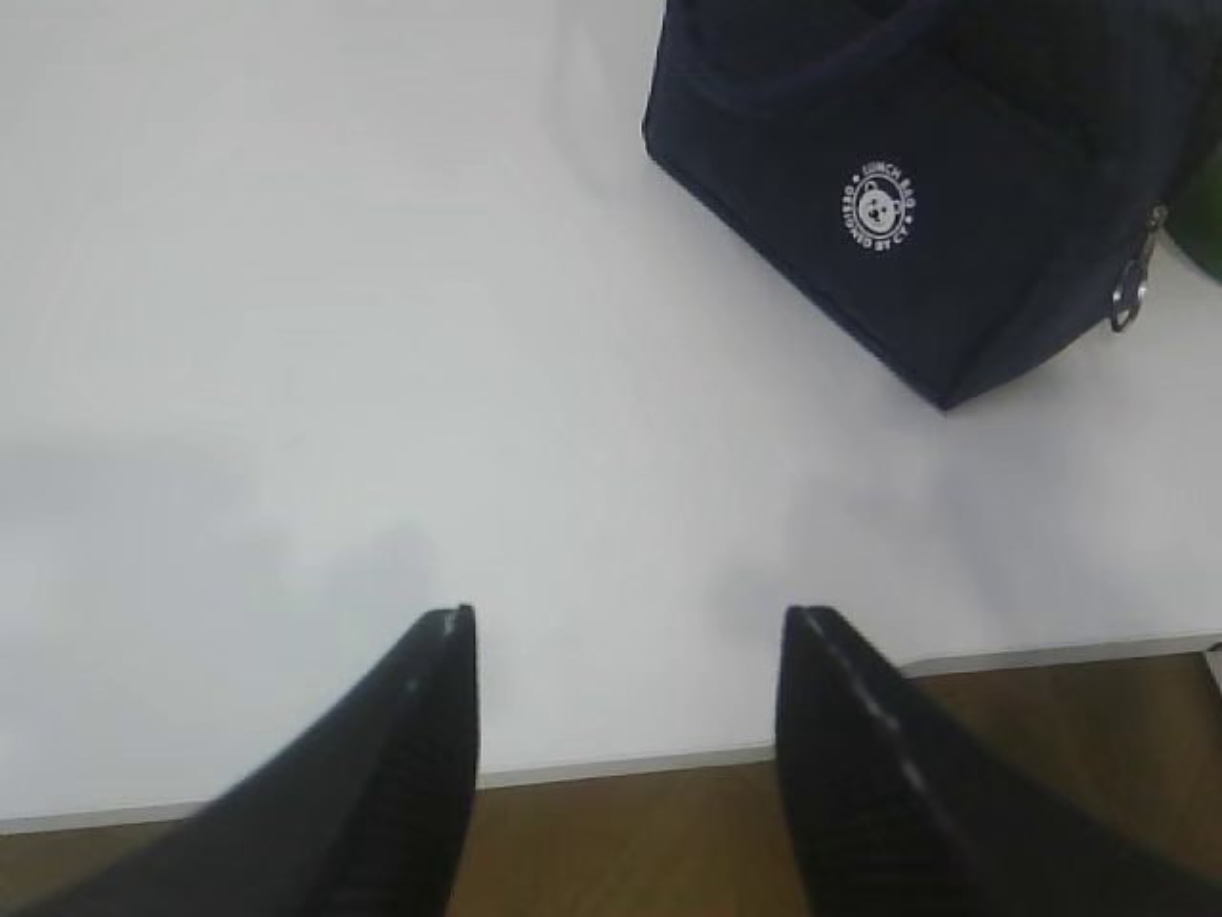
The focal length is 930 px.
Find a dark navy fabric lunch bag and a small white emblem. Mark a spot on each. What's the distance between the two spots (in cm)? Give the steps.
Dark navy fabric lunch bag: at (957, 170), depth ≈ 30.6 cm
Small white emblem: at (881, 199), depth ≈ 33.5 cm
Offset across the image ≈ 1.6 cm
Depth offset = 33.5 − 30.6 = 2.9 cm
Straight-line distance = √(offset across the image² + depth offset²) = √(1.6² + 2.9²) = 3.3 cm
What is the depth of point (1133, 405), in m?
0.383
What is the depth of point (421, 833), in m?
0.089
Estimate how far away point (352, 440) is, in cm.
34.8
